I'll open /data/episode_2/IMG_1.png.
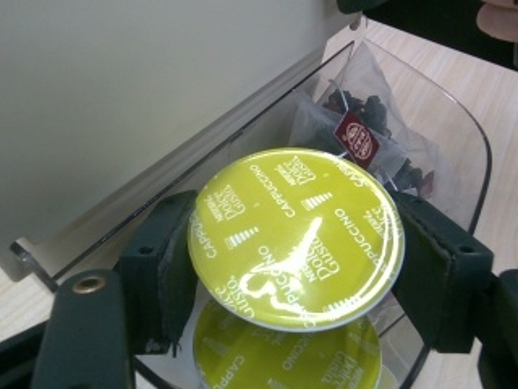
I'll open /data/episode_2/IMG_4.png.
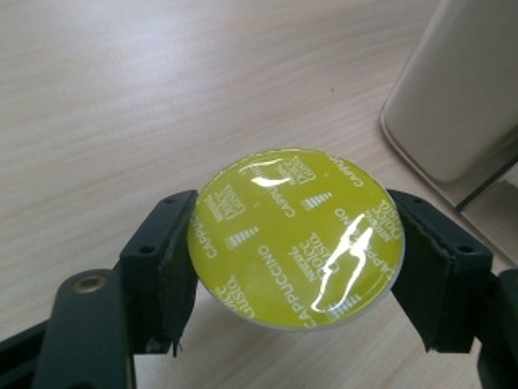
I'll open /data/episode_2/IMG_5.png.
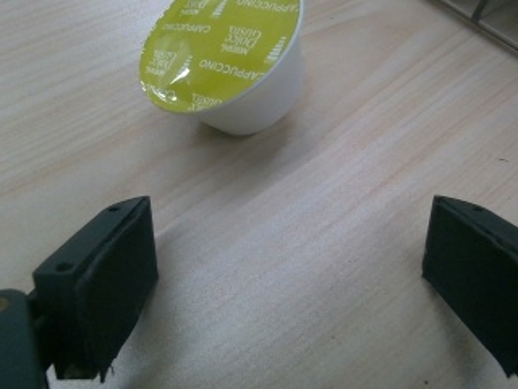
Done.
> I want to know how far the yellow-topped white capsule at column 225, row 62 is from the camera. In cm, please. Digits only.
10
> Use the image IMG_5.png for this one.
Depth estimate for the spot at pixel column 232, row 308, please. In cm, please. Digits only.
10
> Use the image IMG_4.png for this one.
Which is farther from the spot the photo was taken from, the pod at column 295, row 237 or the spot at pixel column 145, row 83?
spot at pixel column 145, row 83
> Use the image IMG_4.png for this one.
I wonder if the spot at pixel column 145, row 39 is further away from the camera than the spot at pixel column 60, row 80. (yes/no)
Yes.
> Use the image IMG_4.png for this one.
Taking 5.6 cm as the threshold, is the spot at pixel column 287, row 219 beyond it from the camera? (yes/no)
Yes.
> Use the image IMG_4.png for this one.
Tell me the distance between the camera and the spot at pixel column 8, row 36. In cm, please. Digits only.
21
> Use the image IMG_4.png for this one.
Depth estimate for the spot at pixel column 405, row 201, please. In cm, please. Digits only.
9
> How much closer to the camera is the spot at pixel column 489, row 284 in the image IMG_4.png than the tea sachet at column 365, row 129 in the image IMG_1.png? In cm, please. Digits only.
8
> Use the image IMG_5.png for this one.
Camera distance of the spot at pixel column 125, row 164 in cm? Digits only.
12
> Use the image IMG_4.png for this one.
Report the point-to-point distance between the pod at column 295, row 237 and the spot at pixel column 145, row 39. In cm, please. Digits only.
21
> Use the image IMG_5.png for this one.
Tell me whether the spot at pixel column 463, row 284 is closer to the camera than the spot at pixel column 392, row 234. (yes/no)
Yes.
